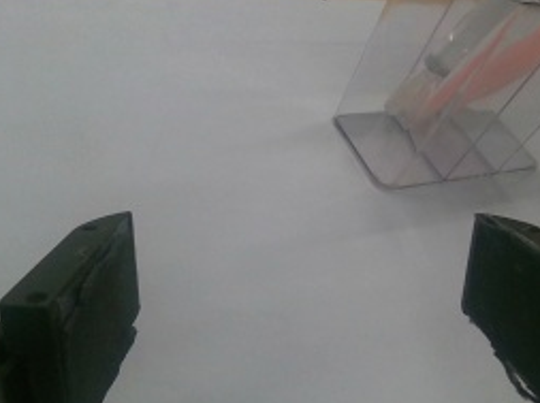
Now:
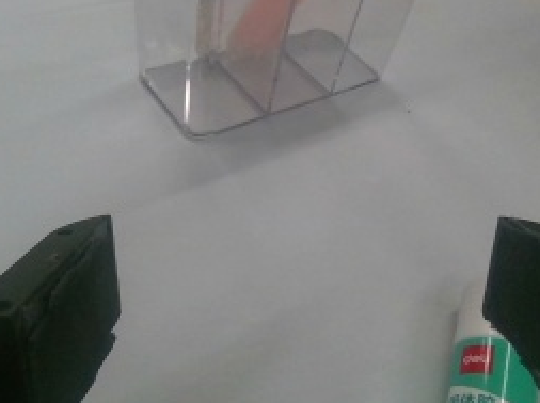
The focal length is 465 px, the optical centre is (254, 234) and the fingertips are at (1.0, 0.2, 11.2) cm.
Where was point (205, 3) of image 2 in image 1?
[424, 73]
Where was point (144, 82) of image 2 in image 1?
[338, 125]
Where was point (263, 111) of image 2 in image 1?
[440, 177]
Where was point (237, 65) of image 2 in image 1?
[418, 128]
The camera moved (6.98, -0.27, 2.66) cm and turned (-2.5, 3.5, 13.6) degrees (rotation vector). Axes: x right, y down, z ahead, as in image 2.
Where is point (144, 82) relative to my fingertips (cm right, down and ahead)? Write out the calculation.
In image 1: (338, 125)
Lens distortion: small
Corrected for the turn = (338, 125) rotated by (2.5, -3.5, -13.6) degrees = (280, 91)
Shift in x = 280 - 144 = 136 px
Pixels from centre = 280 - 254 = 26 px
Depth = (focal length · move right - pixels from centre · move ahead) / shift = (465 · 6.98 - 26 · 2.66) / 136 = (3245.7 - 69.16) / 136 = 3176.54 / 136 = 23.4 cm
Right of the camera = (x - centre x) · depth / focal length = (144 - 254) · 23.4 / 465 = -5.5 cm
Down from the camera = (y - centre y) · depth / focal length = (82 - 234) · 23.4 / 465 = -7.6 cm
Offset = (right, down, depth) - fingertips = (-5.5, -7.6, 23.4) - (1.0, 0.2, 11.2) = (-6.5, -7.8, 12.2) cm
Between the fingers? no
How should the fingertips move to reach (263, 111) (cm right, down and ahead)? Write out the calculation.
In image 1: (440, 177)
Lens distortion: small
Corrected for the turn = (440, 177) rotated by (2.5, -3.5, -13.6) degrees = (389, 119)
Shift in x = 389 - 263 = 126 px
Pixels from centre = 389 - 254 = 135 px
Depth = (focal length · move right - pixels from centre · move ahead) / shift = (465 · 6.98 - 135 · 2.66) / 126 = (3245.7 - 359.1) / 126 = 2886.6 / 126 = 22.9 cm
Right of the camera = (x - centre x) · depth / focal length = (263 - 254) · 22.9 / 465 = 0.4 cm
Down from the camera = (y - centre y) · depth / focal length = (111 - 234) · 22.9 / 465 = -6.1 cm
Offset = (right, down, depth) - fingertips = (0.4, -6.1, 22.9) - (1.0, 0.2, 11.2) = (-0.6, -6.3, 11.7) cm
Between the fingers? no
